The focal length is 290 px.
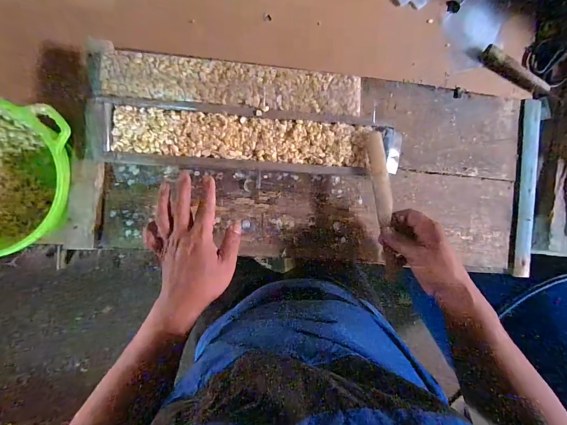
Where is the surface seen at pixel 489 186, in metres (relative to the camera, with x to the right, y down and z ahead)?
(0.369, -0.046, 0.491)

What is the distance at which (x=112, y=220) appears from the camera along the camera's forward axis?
0.46 meters

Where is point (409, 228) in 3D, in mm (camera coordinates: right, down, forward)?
(182, 22, 404)

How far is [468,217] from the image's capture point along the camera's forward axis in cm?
49.0

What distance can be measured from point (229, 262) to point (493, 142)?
0.49 m

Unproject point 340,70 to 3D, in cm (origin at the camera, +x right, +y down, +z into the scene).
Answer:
(11.7, -28.8, 57.6)

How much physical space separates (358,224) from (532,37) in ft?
1.66

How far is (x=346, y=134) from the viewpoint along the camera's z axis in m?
0.43

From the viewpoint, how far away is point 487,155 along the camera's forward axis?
0.49 meters

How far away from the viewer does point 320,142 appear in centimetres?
43.4

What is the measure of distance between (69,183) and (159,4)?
0.34 metres

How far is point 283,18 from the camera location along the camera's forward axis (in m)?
0.55

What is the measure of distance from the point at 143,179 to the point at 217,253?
0.595 feet

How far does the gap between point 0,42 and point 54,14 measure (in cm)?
14.0

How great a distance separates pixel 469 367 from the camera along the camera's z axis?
362 millimetres

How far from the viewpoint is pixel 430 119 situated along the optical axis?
0.47 m

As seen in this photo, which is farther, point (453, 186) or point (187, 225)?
point (453, 186)

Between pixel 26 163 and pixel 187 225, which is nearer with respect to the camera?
pixel 187 225

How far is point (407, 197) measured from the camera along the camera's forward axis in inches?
18.94

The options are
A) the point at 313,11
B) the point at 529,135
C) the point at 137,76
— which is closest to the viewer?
the point at 137,76

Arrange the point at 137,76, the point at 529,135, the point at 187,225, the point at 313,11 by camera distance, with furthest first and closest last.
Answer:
the point at 313,11 > the point at 529,135 > the point at 137,76 > the point at 187,225

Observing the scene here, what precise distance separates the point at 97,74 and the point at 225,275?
336 mm

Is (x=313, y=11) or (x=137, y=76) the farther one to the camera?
(x=313, y=11)
